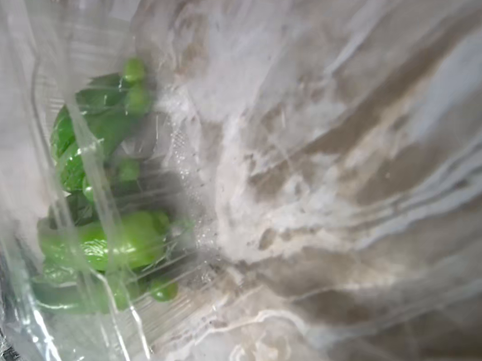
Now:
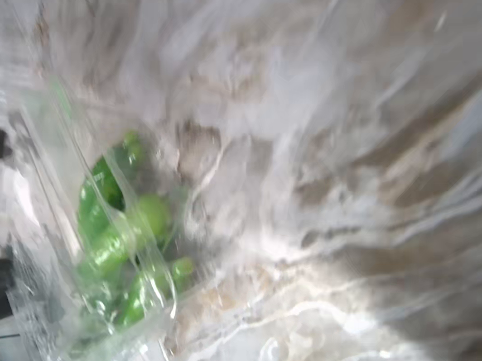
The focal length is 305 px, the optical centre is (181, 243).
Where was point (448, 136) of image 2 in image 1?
[418, 110]
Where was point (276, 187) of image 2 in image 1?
[229, 177]
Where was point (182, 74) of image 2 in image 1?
[127, 48]
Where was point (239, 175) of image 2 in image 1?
[192, 163]
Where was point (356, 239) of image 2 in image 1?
[316, 241]
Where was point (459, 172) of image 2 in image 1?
[433, 158]
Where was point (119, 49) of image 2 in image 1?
[69, 23]
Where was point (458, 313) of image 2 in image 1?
[434, 335]
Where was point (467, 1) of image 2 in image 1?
out of view
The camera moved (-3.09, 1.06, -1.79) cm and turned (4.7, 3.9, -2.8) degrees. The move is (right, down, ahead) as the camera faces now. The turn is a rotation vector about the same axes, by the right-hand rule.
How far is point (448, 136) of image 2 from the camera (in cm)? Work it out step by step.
In image 1: (418, 110)
Lens distortion: small, but non-square pixels can throw off triangulation
Depth by eye ≈ 9.2 cm
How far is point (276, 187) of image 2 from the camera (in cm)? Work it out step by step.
In image 1: (229, 177)
Lens distortion: small
With the camera's turn undone = (229, 177) rotated by (-4.7, -3.9, 2.8) degrees = (210, 205)
Shift in x = 210 - 276 = -66 px
Pixels from centre = 210 - 181 = 29 px
Depth = (focal length * move right - pixels from centre * move ahead) / shift = (305 * (-3.09) - 29 * (-1.79)) / (-66) = (-942.45 - (-51.91)) / (-66) = -890.54 / (-66) = 13.5 cm
